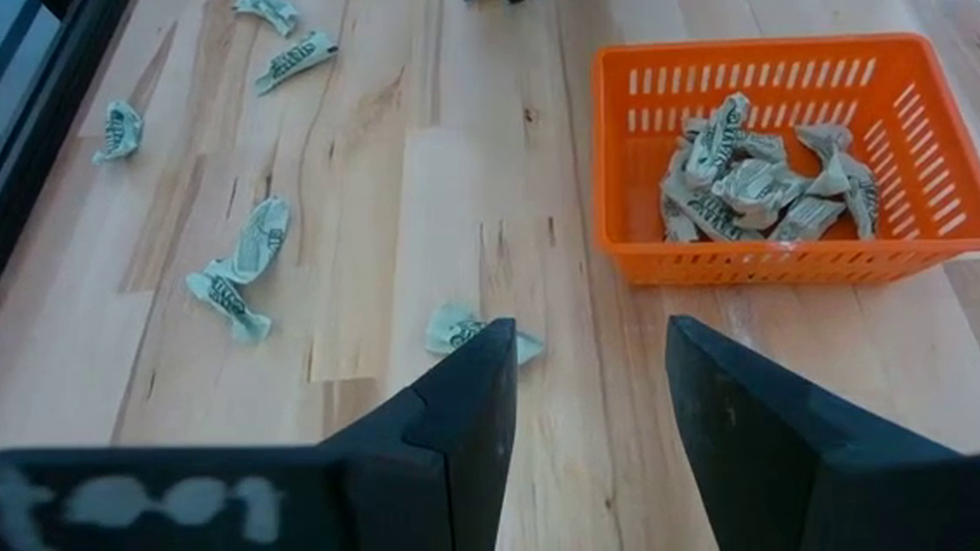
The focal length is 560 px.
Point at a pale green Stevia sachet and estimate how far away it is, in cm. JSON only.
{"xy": [317, 47], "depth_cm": 36.1}
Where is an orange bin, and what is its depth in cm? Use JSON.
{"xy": [863, 82], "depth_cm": 27.3}
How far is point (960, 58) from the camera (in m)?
0.320
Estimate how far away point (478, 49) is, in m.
0.361
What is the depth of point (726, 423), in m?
0.079
